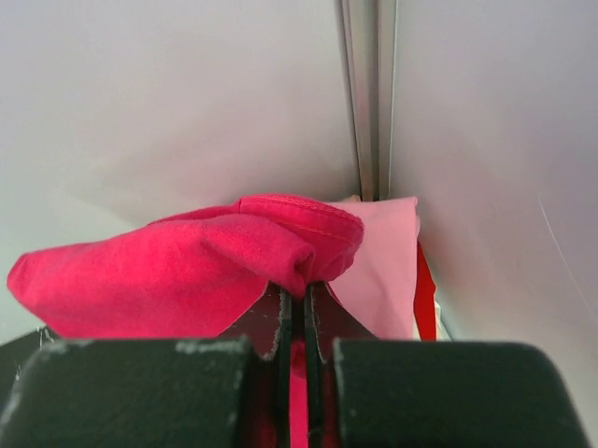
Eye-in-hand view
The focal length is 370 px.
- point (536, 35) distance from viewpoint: 123 mm
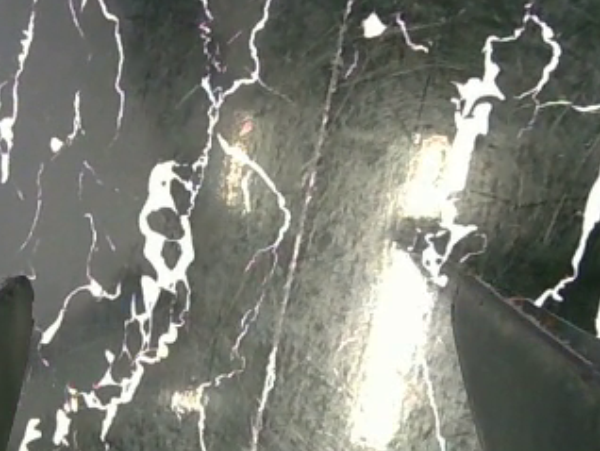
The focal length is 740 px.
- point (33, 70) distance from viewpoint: 282 mm
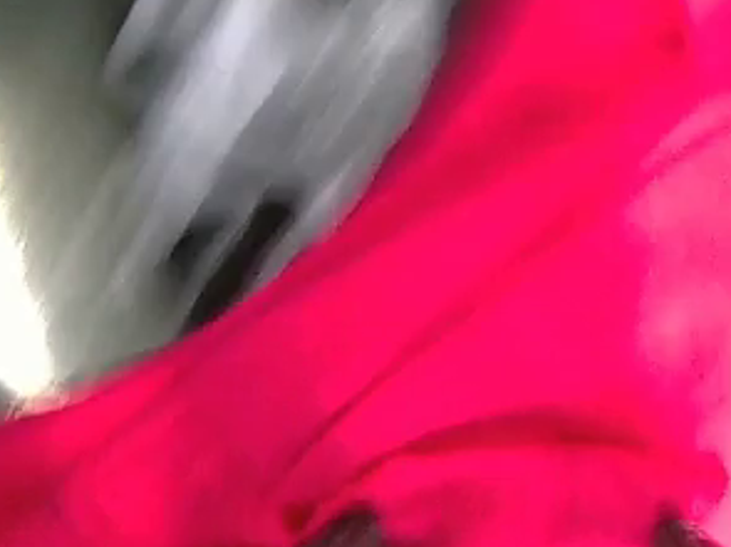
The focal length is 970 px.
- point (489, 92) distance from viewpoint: 129 mm
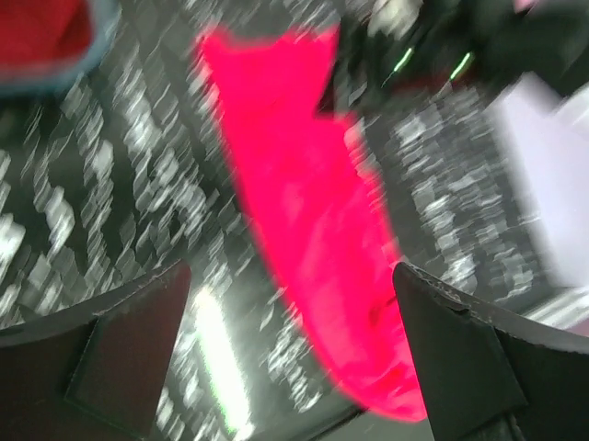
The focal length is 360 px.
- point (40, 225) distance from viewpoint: 375 mm
